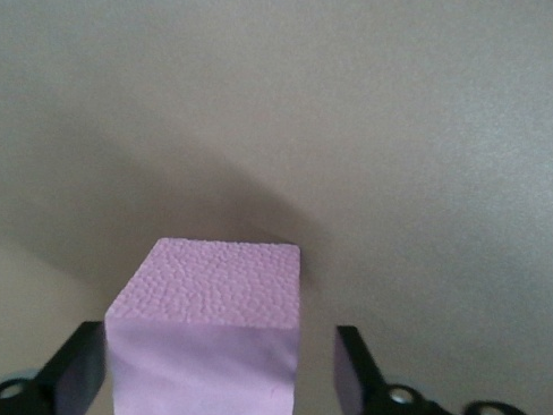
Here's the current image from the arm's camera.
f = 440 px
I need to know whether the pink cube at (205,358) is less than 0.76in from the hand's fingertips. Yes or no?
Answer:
no
